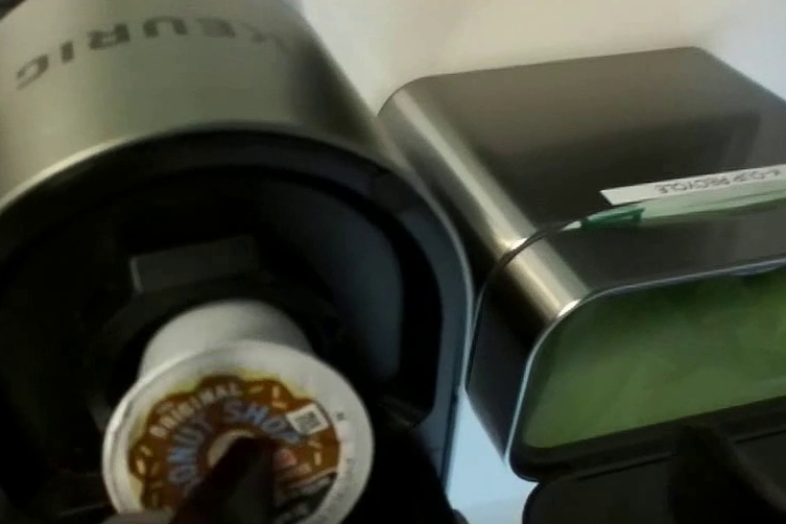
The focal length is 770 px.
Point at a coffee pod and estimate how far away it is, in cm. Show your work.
Position in the image: (235, 383)
Endpoints: (132, 386), (370, 469)
Apparent span = √((370 - 132)² + (469 - 386)²) = 252 px
Real span ≈ 5.1 cm
Distance = focal length × real span / apparent span = 770 × 5.1 / 252 = 15.6 cm
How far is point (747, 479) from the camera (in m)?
0.131
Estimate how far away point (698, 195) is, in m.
0.358
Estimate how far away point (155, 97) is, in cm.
13.8
